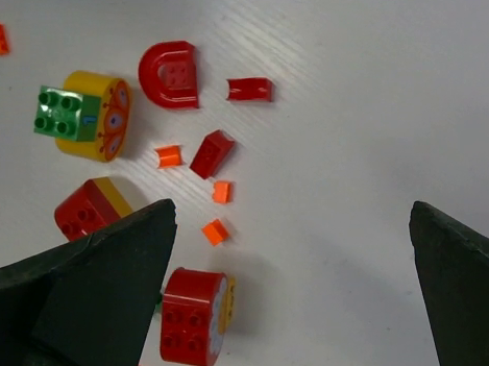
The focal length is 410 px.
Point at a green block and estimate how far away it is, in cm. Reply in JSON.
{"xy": [66, 115], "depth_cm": 26.1}
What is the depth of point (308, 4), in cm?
29.6
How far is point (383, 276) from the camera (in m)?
0.298
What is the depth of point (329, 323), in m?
0.304
